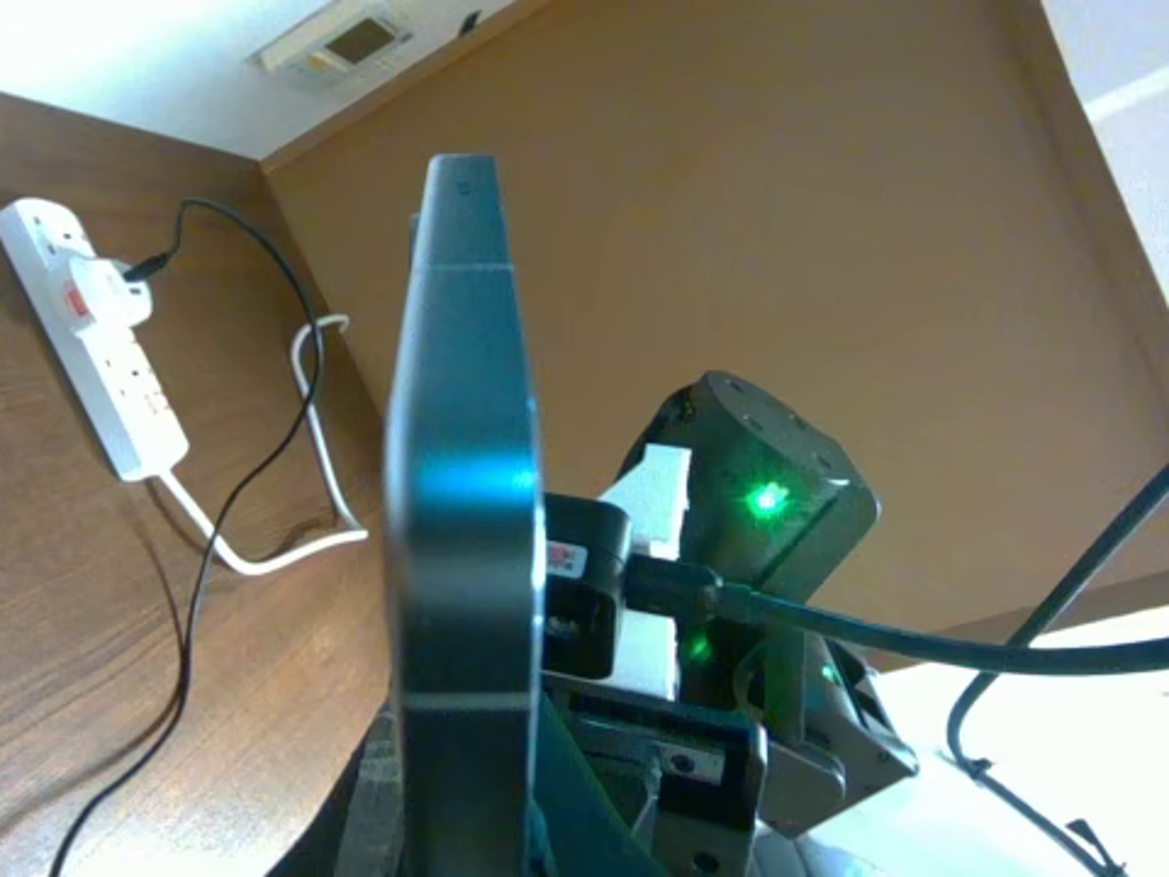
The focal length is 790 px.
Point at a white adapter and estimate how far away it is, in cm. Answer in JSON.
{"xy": [91, 305], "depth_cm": 51.7}
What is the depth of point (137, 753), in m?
0.474
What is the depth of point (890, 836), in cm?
31.2
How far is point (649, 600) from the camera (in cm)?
17.8
